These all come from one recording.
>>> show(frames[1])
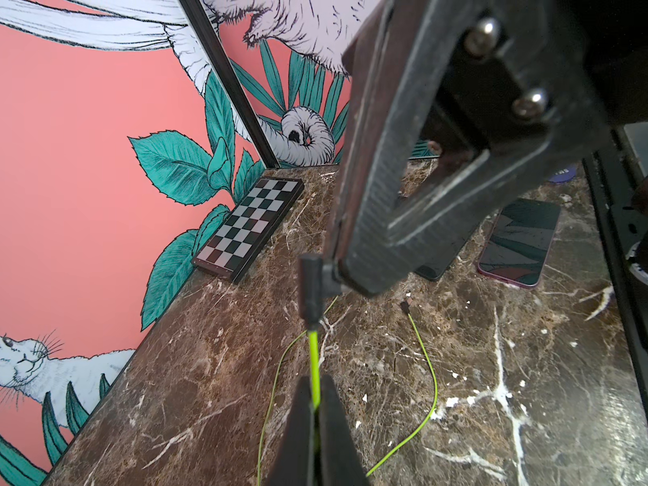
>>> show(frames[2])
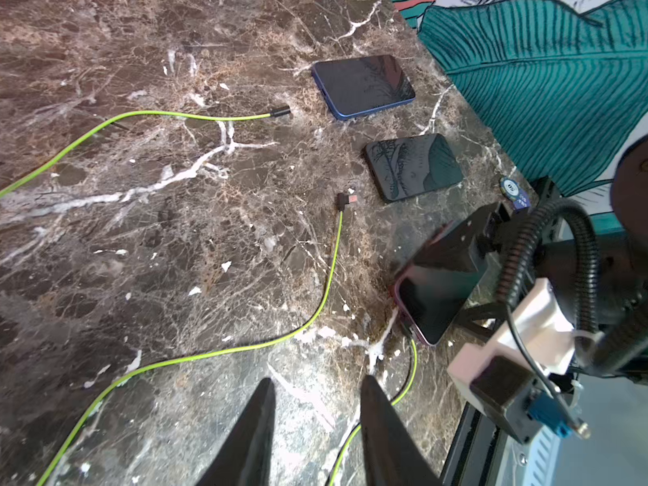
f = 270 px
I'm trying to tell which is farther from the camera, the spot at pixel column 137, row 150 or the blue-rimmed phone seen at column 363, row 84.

the blue-rimmed phone seen at column 363, row 84

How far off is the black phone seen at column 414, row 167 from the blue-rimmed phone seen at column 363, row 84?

116 mm

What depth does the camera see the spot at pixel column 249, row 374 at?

201 mm

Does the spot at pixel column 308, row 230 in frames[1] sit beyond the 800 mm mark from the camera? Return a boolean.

false

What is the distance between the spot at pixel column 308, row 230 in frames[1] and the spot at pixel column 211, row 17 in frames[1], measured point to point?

528 mm

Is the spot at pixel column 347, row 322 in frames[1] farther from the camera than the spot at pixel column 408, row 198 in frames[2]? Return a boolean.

true

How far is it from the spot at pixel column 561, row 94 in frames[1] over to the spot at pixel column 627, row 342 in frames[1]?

383 mm

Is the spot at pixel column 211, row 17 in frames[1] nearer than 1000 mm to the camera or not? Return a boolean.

true

